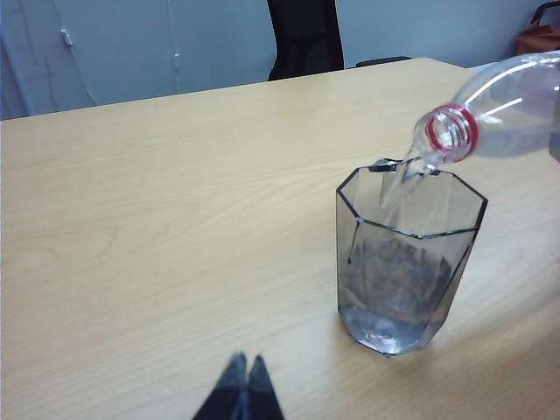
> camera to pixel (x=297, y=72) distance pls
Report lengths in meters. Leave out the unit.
1.633
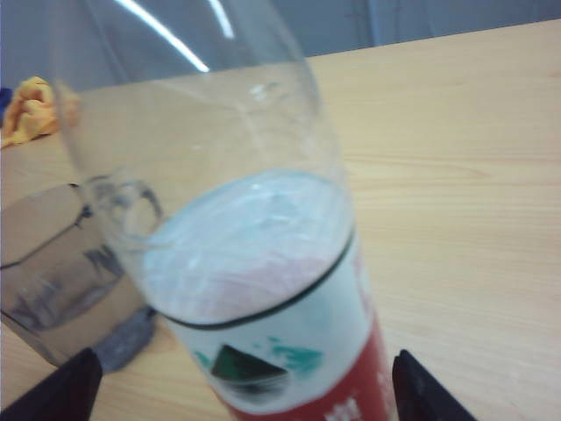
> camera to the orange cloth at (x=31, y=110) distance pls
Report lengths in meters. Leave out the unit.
0.771
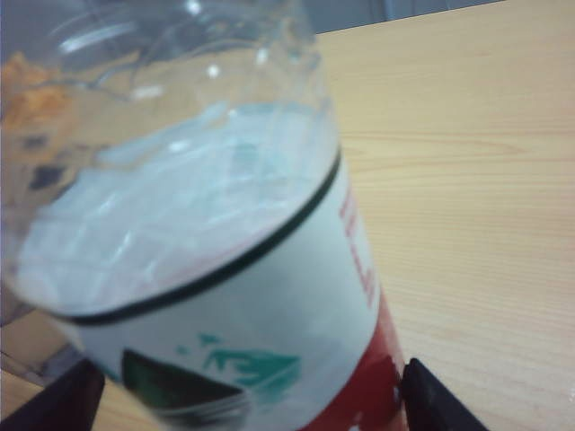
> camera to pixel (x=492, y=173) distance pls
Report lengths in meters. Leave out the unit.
0.257
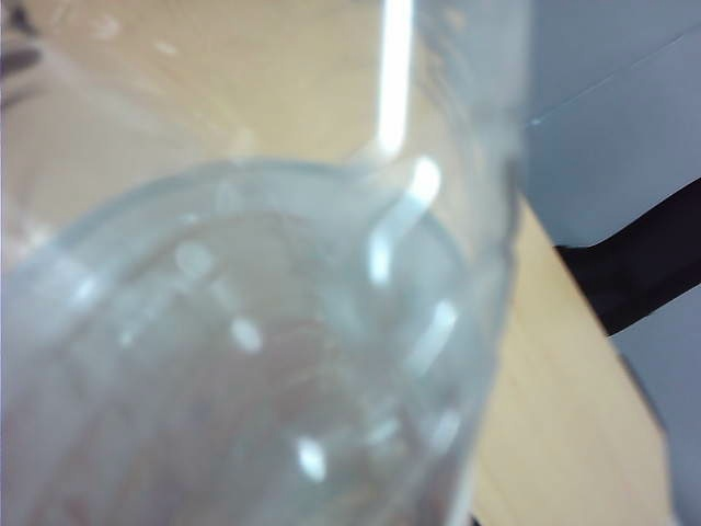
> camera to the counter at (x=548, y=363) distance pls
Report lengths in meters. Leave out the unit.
0.458
